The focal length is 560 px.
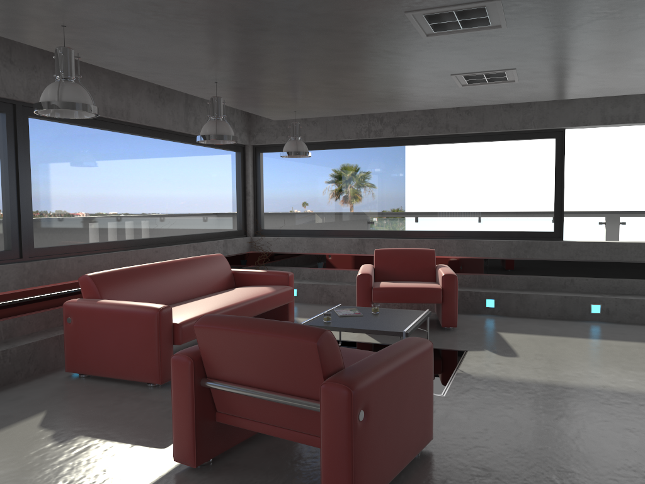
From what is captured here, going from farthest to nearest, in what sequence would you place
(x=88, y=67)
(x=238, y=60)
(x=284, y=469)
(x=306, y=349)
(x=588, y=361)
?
(x=88, y=67)
(x=588, y=361)
(x=238, y=60)
(x=284, y=469)
(x=306, y=349)

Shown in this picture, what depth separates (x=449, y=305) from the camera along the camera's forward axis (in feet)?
21.3

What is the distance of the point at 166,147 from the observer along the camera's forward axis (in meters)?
7.31

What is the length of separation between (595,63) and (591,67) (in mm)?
135

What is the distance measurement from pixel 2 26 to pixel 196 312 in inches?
104

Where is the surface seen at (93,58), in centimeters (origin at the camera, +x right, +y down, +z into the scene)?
(-180, -144, 439)

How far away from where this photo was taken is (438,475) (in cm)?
304

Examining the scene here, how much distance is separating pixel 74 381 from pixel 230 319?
2547 millimetres

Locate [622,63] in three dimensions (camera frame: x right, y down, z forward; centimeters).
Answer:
(252, -150, 471)

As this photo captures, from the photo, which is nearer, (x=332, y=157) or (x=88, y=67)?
(x=88, y=67)

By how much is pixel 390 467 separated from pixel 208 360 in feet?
3.64

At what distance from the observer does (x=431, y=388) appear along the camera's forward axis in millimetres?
3307

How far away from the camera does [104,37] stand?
3854 millimetres

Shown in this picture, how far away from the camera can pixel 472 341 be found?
19.7 feet

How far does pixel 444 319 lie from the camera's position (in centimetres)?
651

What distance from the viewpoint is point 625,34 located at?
3895 mm

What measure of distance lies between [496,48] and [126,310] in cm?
357

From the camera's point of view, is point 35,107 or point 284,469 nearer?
point 284,469

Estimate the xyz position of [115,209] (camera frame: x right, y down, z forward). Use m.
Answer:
(-2.39, -0.38, 6.46)

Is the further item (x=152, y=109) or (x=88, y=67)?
(x=152, y=109)

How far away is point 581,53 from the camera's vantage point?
4376mm

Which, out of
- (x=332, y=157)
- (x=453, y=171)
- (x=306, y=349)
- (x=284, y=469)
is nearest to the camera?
(x=306, y=349)

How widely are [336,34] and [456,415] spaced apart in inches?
109
